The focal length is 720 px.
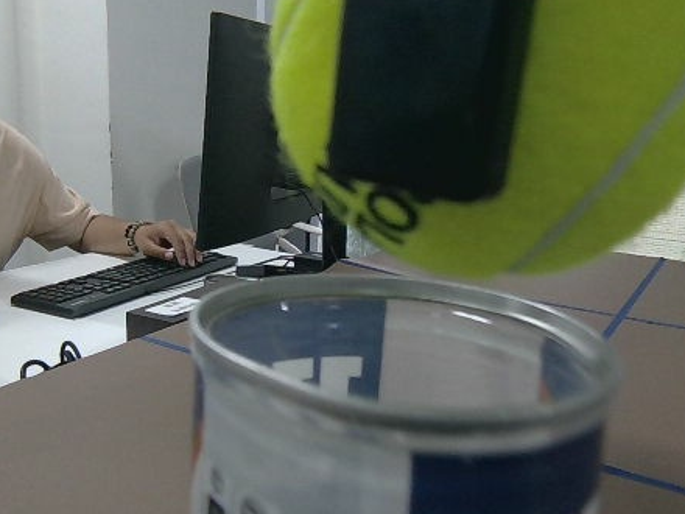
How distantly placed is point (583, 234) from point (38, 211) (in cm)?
144.5

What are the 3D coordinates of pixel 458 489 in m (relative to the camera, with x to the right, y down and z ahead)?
(0.020, 0.041, 0.127)

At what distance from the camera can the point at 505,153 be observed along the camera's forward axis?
0.128 meters

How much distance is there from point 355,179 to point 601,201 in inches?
1.85

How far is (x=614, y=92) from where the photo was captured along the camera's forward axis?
0.412ft

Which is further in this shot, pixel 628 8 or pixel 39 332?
pixel 39 332

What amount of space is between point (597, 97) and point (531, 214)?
2.5 centimetres

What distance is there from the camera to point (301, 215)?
1.256m

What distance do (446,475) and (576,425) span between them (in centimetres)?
4.1

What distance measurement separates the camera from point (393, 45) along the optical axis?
0.409ft

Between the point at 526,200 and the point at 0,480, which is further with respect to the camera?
the point at 0,480

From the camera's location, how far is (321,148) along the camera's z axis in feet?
0.453

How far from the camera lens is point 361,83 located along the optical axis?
12.9 centimetres

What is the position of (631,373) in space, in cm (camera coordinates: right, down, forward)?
(27.7, 11.1, 69.6)

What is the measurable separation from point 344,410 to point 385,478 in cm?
1.4

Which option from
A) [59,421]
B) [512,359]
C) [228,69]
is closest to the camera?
[512,359]

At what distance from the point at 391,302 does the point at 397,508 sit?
0.337 ft

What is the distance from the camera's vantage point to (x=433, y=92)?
0.405 ft

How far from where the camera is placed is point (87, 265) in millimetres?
1417

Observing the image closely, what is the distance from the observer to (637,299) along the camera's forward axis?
0.947 m

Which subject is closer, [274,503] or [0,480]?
[274,503]

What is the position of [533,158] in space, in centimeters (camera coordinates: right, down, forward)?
(3.5, -1.8, 13.2)

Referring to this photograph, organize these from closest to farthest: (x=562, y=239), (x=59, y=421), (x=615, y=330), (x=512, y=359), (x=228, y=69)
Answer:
(x=562, y=239) → (x=512, y=359) → (x=59, y=421) → (x=615, y=330) → (x=228, y=69)
